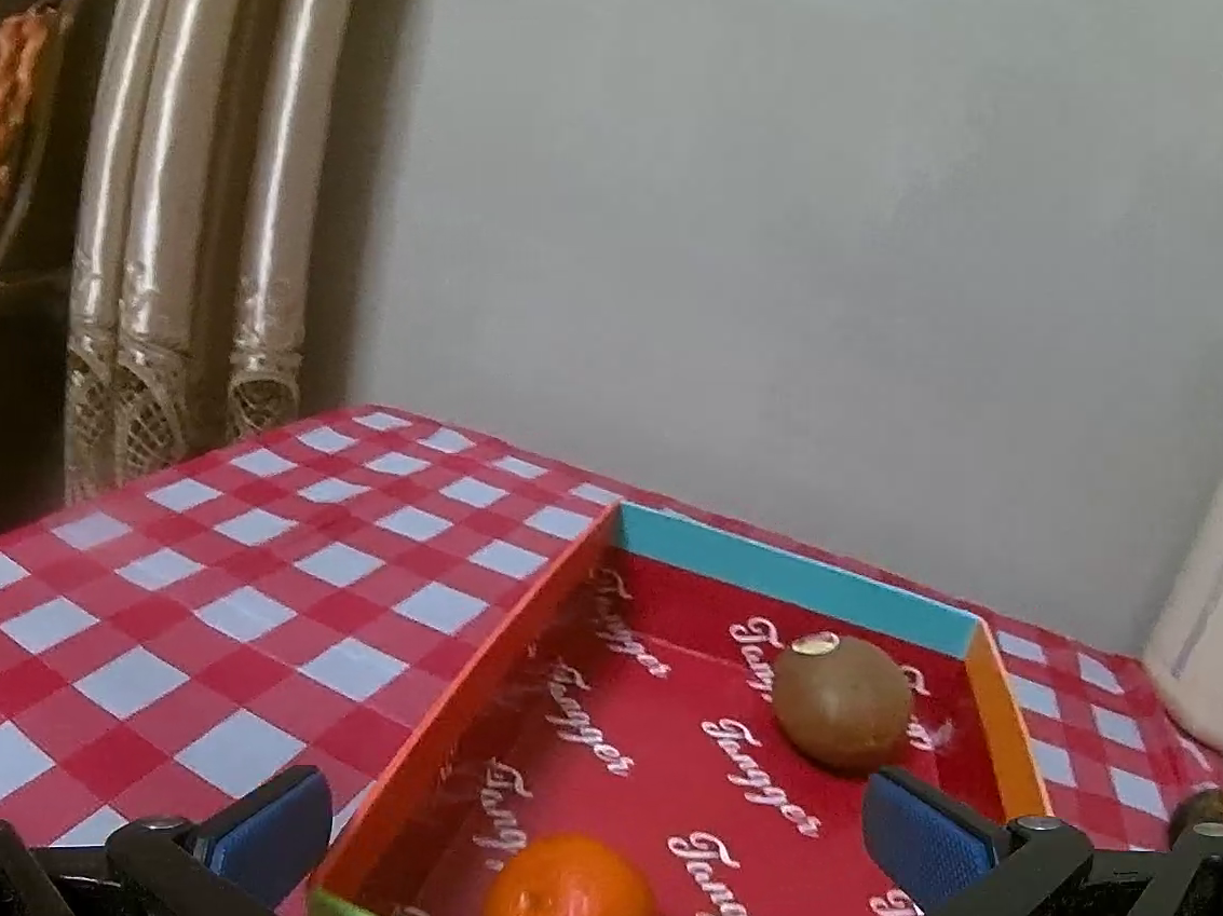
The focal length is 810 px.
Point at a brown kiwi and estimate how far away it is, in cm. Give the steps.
Position in the image: (843, 705)
Opposite edges: (829, 771), (850, 636)
Size in the image = sqrt((850 - 829)^2 + (771 - 636)^2) = 137 px
Real size: about 4.9 cm
Distance = focal length * real size / size in the image = 810 * 4.9 / 137 = 29.0 cm
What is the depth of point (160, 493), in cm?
36.8
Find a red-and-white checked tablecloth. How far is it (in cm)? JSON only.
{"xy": [118, 609], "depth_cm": 27.6}
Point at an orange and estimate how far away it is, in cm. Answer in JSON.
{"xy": [568, 906], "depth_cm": 16.4}
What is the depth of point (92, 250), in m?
0.478
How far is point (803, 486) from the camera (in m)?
0.523
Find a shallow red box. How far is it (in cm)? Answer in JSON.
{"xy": [485, 672], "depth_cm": 21.1}
